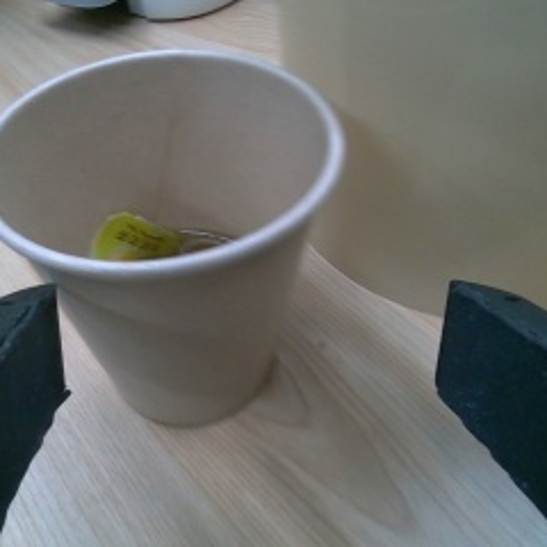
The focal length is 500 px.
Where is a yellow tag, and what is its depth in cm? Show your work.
Location: (131, 238)
Opposite edges: (96, 235), (178, 235)
Size in the image = 178 − 96 = 82 px
True size ≈ 2.5 cm
Distance from the camera = focal length × true size / size in the image = 500 × 2.5 / 82 = 15.2 cm
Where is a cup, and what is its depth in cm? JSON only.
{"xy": [185, 137], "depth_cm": 13.5}
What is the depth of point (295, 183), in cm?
12.2
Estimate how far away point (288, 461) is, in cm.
13.9
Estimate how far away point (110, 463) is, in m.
0.142
